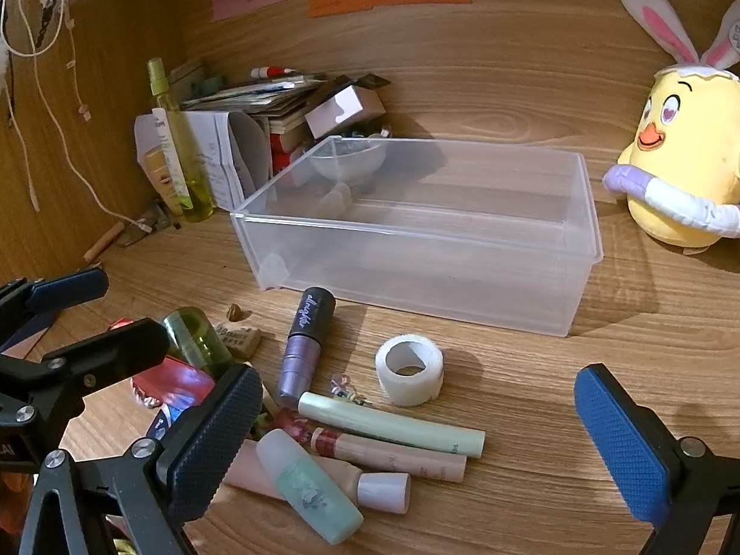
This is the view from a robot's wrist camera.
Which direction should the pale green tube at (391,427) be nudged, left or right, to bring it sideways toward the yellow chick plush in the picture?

right

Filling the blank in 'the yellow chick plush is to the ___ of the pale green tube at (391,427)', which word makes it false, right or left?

left

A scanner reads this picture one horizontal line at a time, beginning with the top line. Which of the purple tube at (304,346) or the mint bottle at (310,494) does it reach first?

the purple tube

